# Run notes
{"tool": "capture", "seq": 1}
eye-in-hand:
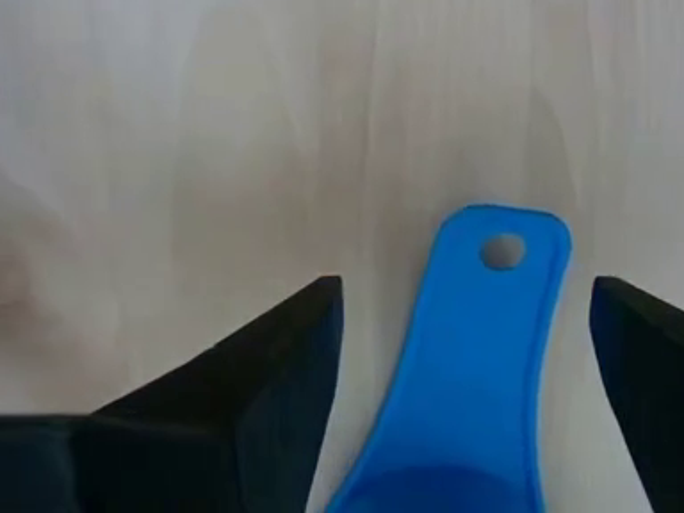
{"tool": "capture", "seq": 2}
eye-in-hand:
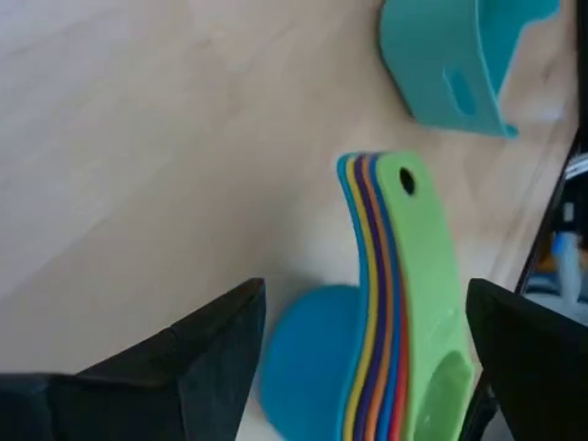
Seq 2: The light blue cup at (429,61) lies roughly 5.7 in from the fingertips.
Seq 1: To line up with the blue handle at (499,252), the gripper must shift right.
